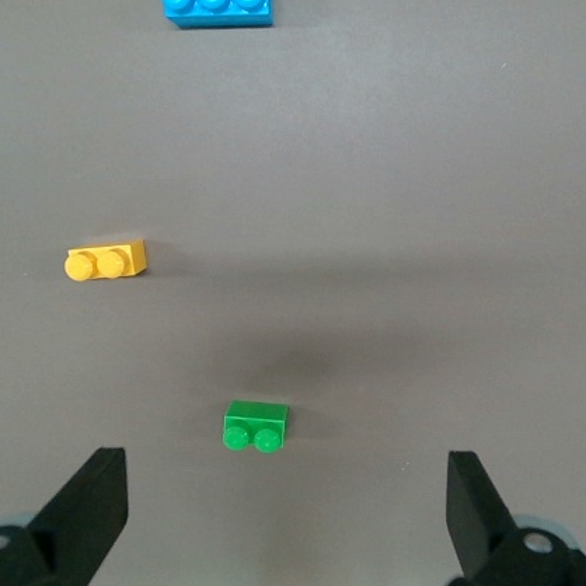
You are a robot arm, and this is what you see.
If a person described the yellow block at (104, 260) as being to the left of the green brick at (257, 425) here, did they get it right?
yes
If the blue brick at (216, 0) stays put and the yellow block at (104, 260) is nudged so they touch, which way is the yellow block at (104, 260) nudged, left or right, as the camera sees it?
right
